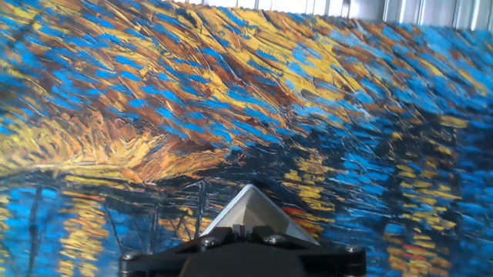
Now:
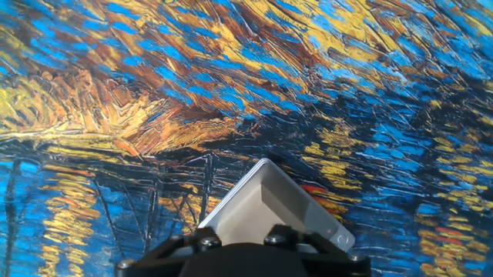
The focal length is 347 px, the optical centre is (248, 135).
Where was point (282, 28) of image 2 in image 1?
[262, 73]
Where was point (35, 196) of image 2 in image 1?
[54, 218]
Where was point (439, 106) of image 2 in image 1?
[400, 137]
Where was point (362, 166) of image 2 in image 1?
[334, 190]
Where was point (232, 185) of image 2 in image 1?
[222, 208]
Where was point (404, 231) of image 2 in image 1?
[374, 249]
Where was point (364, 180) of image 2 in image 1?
[337, 202]
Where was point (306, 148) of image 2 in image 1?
[285, 174]
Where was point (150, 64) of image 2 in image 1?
[152, 105]
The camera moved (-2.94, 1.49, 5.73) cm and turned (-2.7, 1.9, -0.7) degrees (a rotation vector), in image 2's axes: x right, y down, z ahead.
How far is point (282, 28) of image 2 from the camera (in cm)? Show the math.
In image 1: (262, 73)
Lens distortion: small
Corrected for the turn = (262, 73) rotated by (2.7, -1.9, 0.7) degrees = (251, 56)
Parallax in x = 251 - 282 = -31 px
Pixels from centre = 251 - 248 = 3 px
Depth = (focal length * move right - pixels from centre * move ahead) / parallax = (347 * (-2.94) - 3 * 5.73) / (-31) = (-1020.18 - 17.19) / (-31) = -1037.37 / (-31) = 33.5 cm
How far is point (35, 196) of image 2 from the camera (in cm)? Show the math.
In image 1: (54, 218)
Lens distortion: small
Corrected for the turn = (54, 218) rotated by (2.7, -1.9, 0.7) degrees = (40, 200)
Parallax in x = 40 - 35 = 5 px, too small to triangulate
Depth: about 35.7 cm
